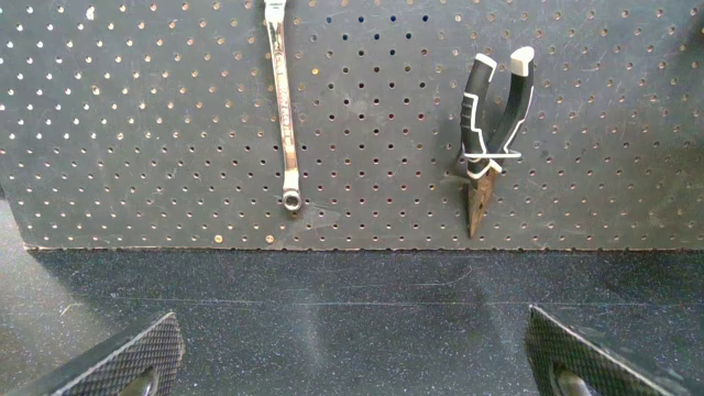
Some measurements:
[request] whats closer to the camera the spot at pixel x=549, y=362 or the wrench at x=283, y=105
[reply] spot at pixel x=549, y=362
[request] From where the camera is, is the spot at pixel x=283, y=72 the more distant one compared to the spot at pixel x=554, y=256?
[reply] no
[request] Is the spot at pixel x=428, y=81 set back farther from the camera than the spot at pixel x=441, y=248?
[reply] no
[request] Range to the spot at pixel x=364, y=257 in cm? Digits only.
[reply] 35.3
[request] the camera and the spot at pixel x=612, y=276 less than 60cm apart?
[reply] yes
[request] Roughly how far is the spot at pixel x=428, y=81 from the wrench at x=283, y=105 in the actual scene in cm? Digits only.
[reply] 12.5
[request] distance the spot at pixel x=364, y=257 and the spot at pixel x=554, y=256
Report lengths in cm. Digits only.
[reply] 18.5
